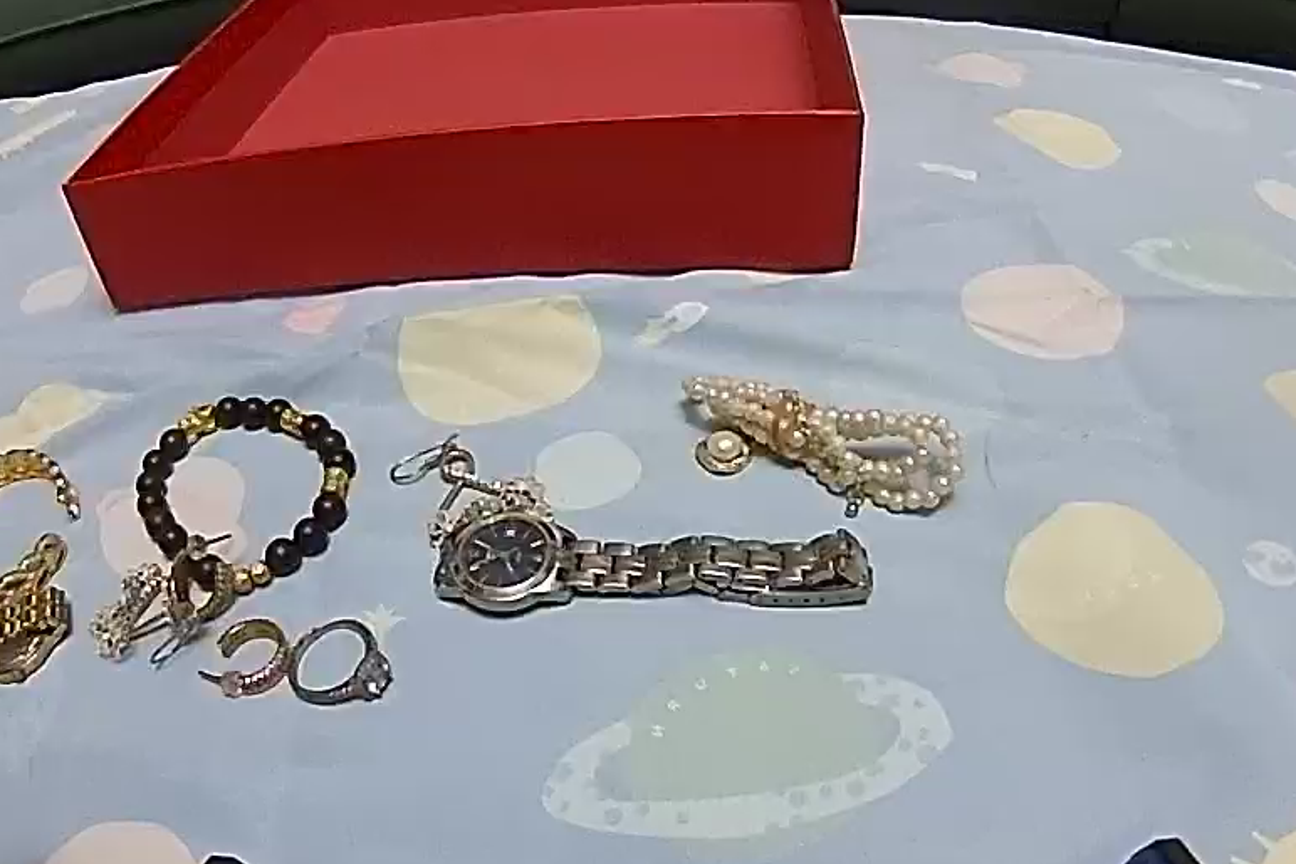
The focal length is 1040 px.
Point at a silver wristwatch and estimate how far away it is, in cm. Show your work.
Position in the image: (512, 557)
Opposite edges: (438, 557), (868, 557)
Size in pixels = 868 − 438 = 430 px
Physical size ≈ 9.2 cm
Depth = focal length × physical size / size in pixels = 1040 × 9.2 / 430 = 22.3 cm
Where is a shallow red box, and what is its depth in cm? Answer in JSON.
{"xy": [633, 88], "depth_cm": 37.6}
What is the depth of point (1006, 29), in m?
0.408
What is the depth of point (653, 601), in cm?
21.1
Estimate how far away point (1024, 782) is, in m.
0.178
